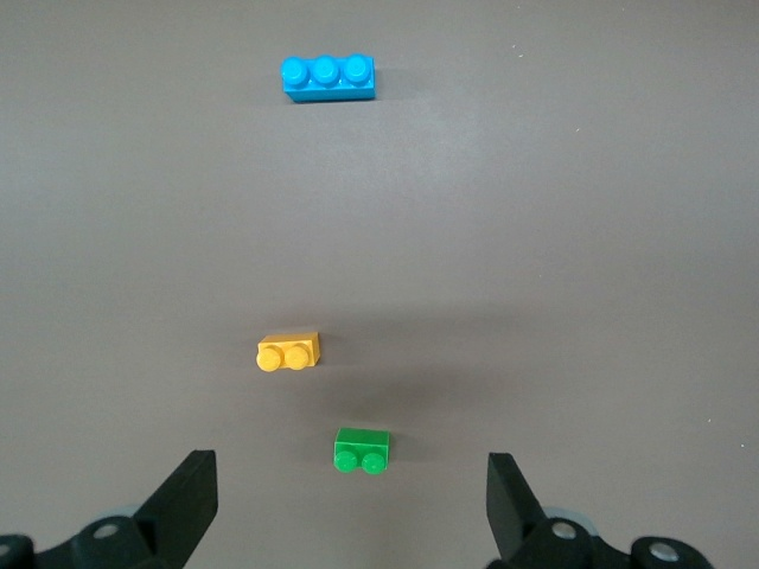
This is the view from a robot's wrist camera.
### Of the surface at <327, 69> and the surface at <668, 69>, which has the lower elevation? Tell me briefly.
The surface at <668, 69> is lower.

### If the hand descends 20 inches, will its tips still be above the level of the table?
No.

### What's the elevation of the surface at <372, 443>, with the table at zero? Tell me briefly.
It's 1.2 inches up.

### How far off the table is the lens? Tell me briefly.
It's 21.1 inches up.

